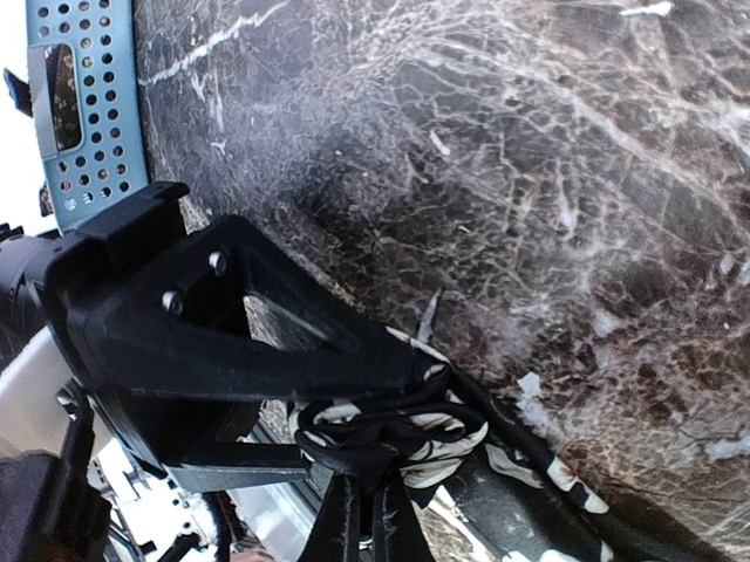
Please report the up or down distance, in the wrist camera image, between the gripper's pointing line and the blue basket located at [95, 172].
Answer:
Moving 54 millimetres up aligns it.
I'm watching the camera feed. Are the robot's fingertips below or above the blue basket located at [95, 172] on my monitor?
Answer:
The robot's fingertips appear below the blue basket located at [95, 172] in the camera image.
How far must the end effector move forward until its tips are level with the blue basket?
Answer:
Close to 200 millimetres.
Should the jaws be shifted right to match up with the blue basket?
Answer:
Nope.
